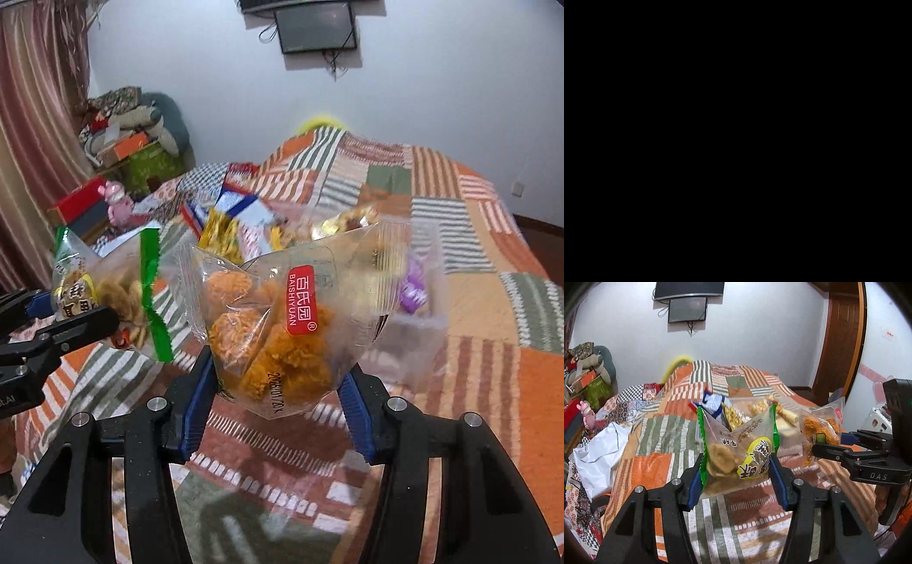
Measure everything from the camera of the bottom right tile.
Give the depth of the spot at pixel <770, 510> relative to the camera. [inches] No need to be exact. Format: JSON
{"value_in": 7}
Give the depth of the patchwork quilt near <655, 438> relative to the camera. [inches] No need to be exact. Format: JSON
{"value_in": 11}
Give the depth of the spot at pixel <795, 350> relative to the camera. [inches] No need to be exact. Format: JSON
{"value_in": 66}
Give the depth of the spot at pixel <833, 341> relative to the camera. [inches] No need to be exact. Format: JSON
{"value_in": 55}
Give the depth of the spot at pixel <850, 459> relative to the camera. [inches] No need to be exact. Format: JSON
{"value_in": 4}
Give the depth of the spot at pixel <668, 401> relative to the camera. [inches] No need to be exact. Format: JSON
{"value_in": 19}
